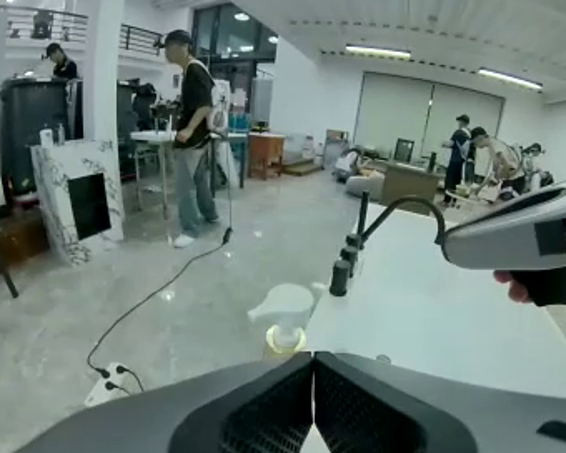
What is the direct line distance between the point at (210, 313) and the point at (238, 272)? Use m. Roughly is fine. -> 0.4
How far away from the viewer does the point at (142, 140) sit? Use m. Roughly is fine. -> 2.2
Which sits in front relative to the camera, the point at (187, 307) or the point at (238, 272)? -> point at (187, 307)
